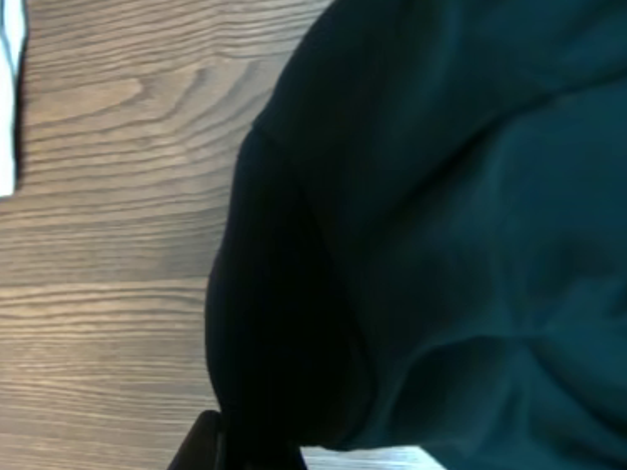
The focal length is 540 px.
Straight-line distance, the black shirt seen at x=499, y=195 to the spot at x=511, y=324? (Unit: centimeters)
6 centimeters

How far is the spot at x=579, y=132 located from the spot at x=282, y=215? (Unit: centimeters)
Straight line: 14 centimeters.

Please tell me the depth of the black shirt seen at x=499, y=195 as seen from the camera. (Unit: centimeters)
26 centimeters from the camera.

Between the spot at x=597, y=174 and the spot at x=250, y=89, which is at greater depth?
The spot at x=250, y=89.

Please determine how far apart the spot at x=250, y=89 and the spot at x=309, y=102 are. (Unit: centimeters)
Roughly 4 centimeters.

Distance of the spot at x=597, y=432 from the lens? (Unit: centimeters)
It's 27 centimeters away.

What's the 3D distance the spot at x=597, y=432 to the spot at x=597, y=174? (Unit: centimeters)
The distance is about 12 centimeters.

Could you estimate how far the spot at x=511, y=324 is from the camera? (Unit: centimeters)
Its depth is about 27 centimeters.

